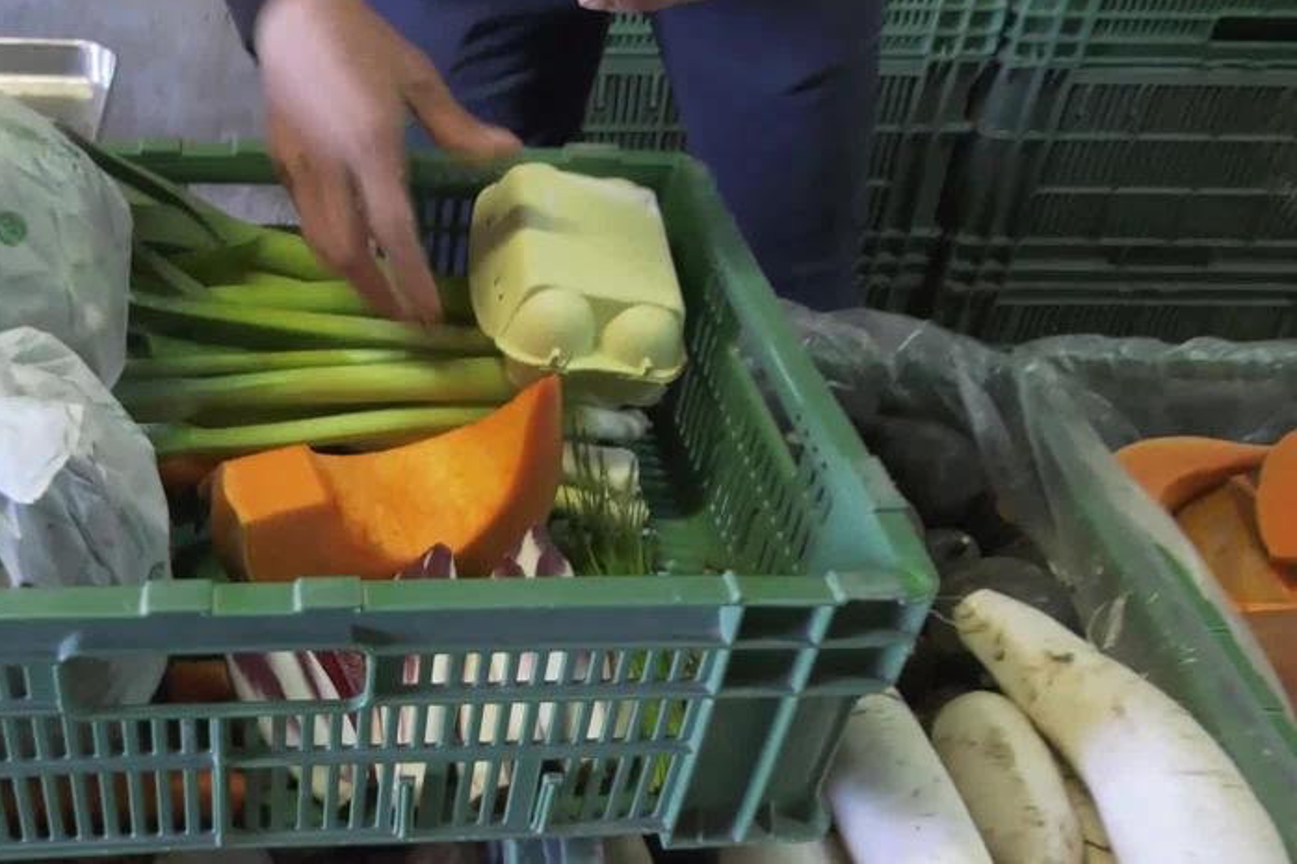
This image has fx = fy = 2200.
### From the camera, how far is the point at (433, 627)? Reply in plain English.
The camera sees the point at (433, 627) at a depth of 1.112 m.

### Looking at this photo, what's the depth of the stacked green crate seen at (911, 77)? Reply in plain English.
Along the camera's viewing axis, the stacked green crate seen at (911, 77) is 1.873 m out.

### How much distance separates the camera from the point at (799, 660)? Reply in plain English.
The estimated depth of the point at (799, 660) from the camera is 1.150 m.

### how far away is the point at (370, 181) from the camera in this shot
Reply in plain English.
Relative to the camera, the point at (370, 181) sits at a depth of 1.290 m.

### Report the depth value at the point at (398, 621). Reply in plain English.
The camera sees the point at (398, 621) at a depth of 1.109 m.

